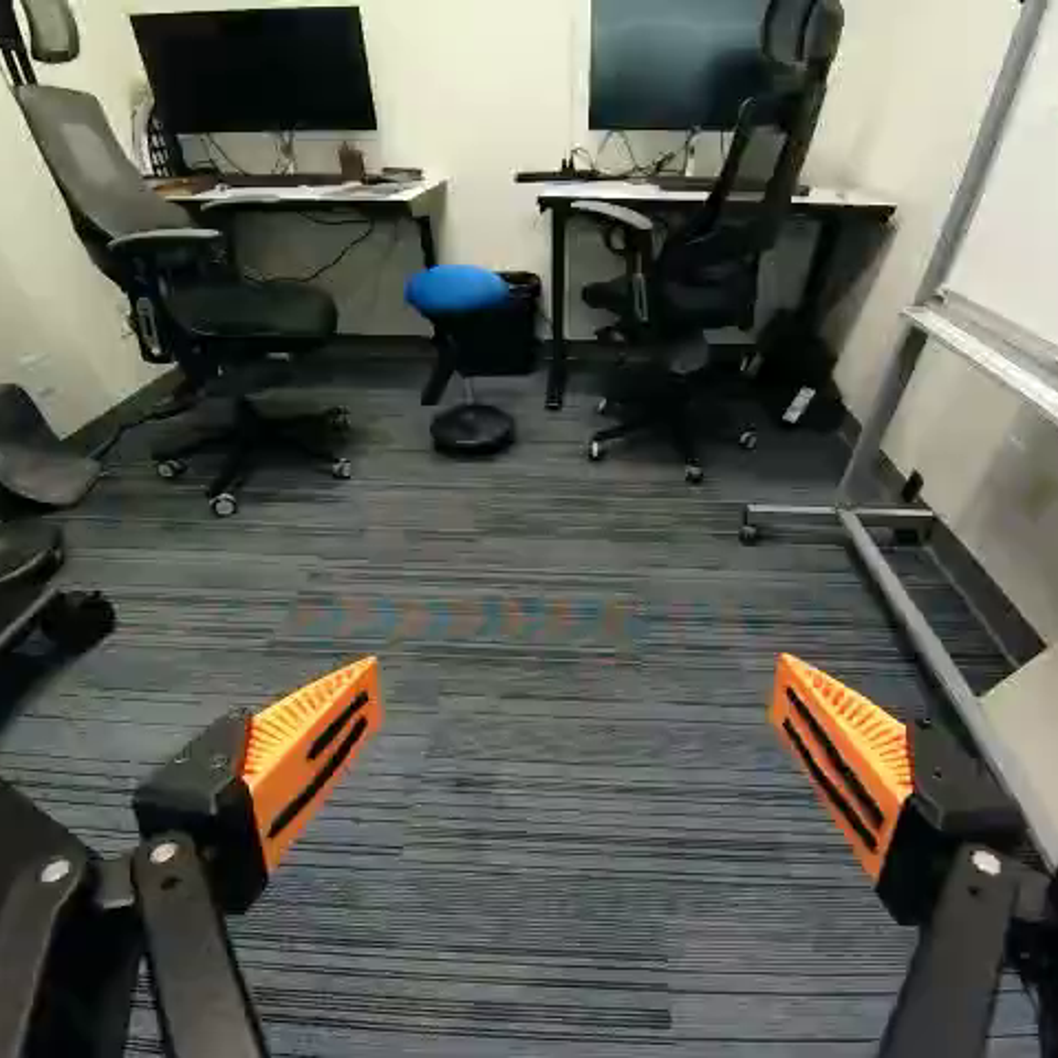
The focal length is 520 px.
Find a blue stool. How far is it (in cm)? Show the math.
Pixel: (459, 296)
Endpoints: (457, 265), (463, 454)
Apparent span = √((463 − 457)² + (454 − 265)²) = 189 px
Physical span ≈ 62.3 cm
Distance = focal length × physical span ÷ apparent span = 520 × 62.3 ÷ 189 = 171.4 cm
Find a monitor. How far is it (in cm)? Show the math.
Pixel: (263, 67)
Endpoints: (147, 74), (366, 68)
Apparent span = √((366 − 147)² + (74 − 68)²) = 219 px
Physical span ≈ 81.5 cm
Distance = focal length × physical span ÷ apparent span = 520 × 81.5 ÷ 219 = 193.5 cm
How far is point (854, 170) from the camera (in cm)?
212.1
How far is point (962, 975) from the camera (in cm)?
8.2
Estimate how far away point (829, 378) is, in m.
2.236
